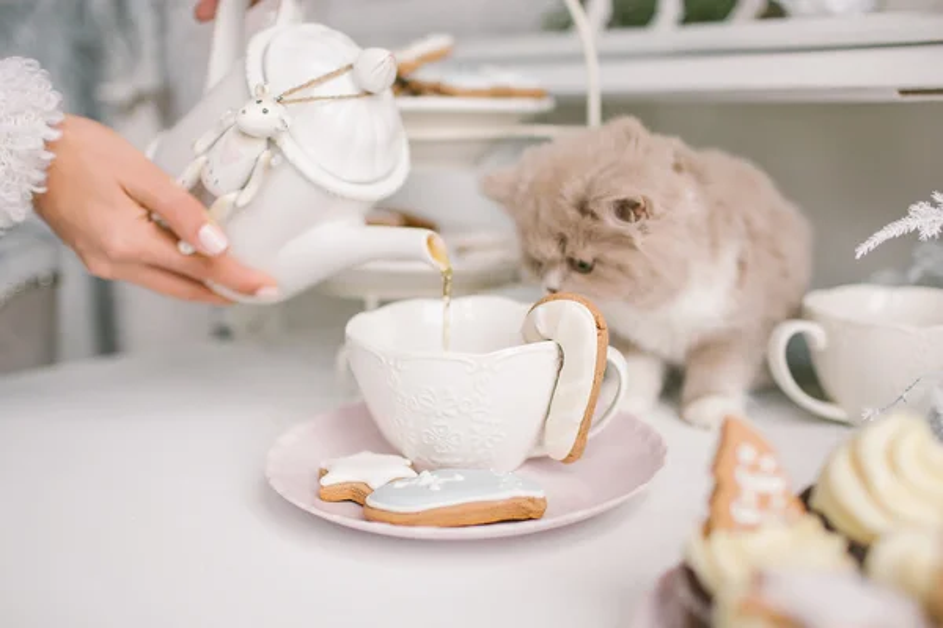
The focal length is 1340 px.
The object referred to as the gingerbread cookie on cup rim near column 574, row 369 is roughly 6.8 centimetres long.
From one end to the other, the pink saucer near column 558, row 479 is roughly 16.6 centimetres.
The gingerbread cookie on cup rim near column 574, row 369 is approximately 3.4 centimetres in width.
